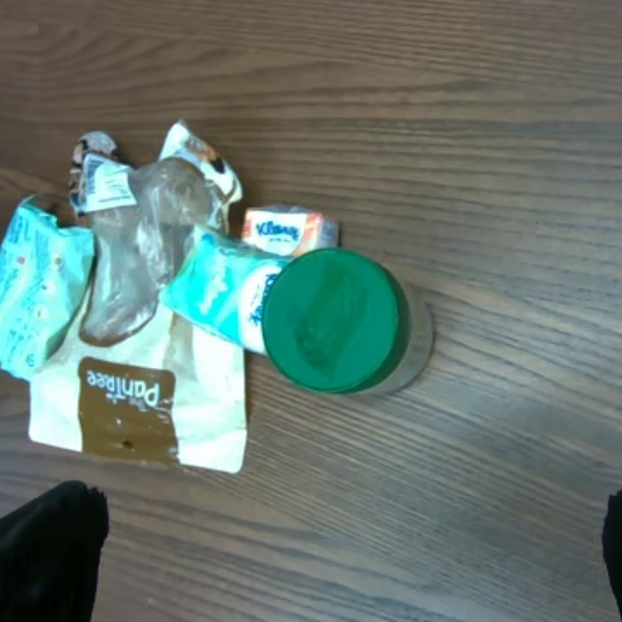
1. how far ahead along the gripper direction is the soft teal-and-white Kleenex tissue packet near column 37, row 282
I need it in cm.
27.9 centimeters
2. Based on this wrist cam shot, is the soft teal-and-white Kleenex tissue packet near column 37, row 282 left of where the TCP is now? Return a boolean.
true
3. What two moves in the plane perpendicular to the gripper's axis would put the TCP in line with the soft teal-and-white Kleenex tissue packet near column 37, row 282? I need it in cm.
left 22.5 centimeters, then down 7.1 centimeters
